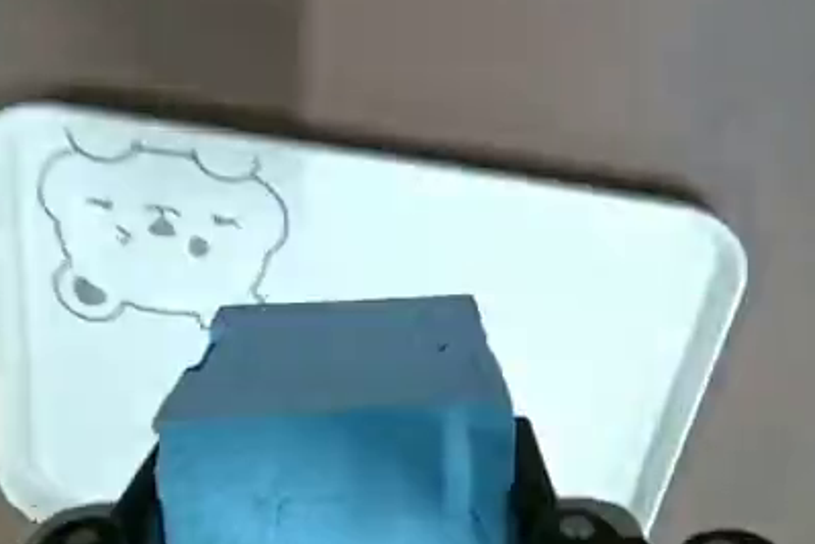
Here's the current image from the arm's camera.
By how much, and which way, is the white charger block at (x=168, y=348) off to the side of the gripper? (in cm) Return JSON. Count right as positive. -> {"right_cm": null}
Locate a blue foam block with one point. Return JSON. -> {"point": [336, 461]}
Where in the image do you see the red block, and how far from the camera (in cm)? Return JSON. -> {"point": null, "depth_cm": null}
